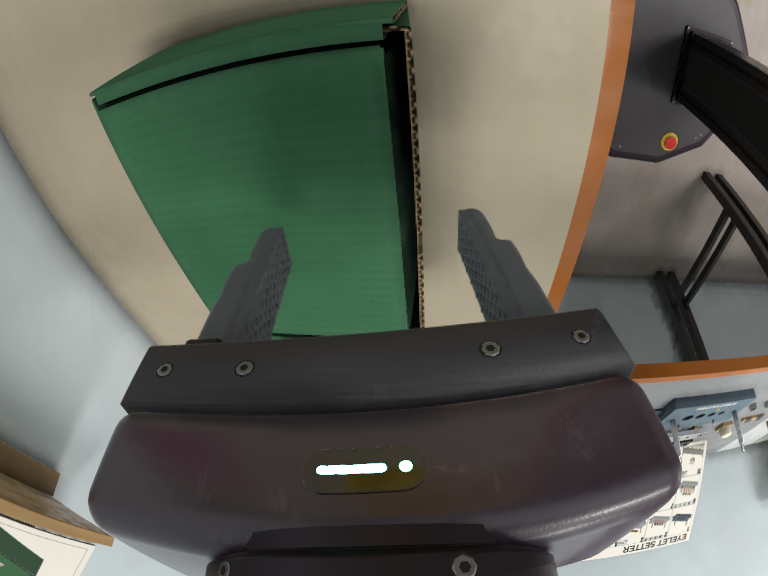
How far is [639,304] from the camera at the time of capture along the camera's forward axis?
122.2 cm

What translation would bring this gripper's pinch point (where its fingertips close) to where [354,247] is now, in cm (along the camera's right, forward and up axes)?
(-1.2, 5.0, 0.1)

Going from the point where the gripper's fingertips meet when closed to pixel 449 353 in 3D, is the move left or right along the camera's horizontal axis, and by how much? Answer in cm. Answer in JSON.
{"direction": "right", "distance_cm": 1.8}

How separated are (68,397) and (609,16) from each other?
678 millimetres

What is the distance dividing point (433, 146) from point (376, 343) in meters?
0.204

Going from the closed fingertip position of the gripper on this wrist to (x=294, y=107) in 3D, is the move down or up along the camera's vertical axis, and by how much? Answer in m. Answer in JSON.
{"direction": "up", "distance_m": 0.058}

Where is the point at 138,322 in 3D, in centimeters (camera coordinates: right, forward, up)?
(-39.4, 50.8, -5.5)

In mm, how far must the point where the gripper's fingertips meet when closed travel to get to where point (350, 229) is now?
43

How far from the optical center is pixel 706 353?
0.975m

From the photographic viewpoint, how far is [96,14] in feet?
0.543

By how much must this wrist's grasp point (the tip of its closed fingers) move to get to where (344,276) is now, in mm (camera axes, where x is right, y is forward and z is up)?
(-19, 70, -15)

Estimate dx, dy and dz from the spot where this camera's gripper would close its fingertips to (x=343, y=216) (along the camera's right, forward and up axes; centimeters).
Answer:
(-1.6, 3.3, 1.6)

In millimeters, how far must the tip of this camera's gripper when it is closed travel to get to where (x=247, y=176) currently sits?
77

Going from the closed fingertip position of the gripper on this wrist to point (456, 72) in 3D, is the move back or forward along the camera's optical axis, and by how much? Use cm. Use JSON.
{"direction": "forward", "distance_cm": 3.9}

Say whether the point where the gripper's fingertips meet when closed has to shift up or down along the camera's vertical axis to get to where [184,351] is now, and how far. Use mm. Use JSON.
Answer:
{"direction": "down", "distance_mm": 37}

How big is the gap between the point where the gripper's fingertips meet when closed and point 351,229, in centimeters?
4.3

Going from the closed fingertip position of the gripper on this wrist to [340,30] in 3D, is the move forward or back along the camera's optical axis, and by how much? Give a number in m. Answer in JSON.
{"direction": "back", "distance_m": 0.043}

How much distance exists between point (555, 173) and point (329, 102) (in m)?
0.177

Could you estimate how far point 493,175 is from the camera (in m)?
0.255

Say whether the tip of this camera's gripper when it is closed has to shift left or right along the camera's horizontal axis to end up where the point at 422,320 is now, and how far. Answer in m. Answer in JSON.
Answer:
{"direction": "right", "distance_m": 0.032}
